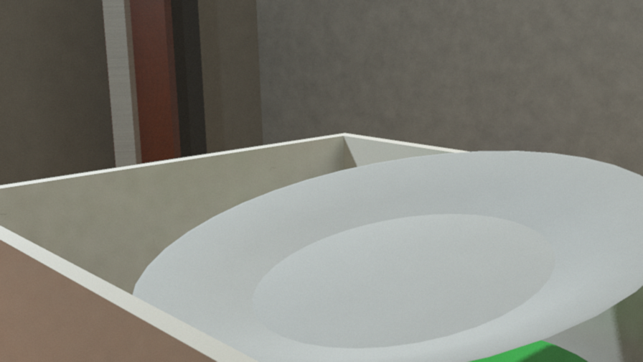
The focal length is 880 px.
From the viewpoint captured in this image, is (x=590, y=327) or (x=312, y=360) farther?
(x=590, y=327)

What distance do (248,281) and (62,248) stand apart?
6.21 inches

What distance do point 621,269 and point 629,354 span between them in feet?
0.55

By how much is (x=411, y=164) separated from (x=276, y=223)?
8.8cm

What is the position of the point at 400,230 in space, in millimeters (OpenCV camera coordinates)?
(41, 25, 455)

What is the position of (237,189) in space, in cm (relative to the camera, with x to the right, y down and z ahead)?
(-5.7, 0.6, 60.0)

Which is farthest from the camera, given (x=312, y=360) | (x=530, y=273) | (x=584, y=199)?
(x=584, y=199)

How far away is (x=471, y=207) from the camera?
1.513 ft

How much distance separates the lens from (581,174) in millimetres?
441

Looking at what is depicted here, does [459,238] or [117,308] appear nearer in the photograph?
[117,308]

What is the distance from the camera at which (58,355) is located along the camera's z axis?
1.149 ft

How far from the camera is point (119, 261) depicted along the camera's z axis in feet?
1.81

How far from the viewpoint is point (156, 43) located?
2.77m

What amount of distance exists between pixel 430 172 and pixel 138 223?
190mm

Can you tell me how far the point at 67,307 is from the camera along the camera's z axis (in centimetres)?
33.4

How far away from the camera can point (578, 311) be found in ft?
1.01

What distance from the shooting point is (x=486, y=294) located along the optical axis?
367mm
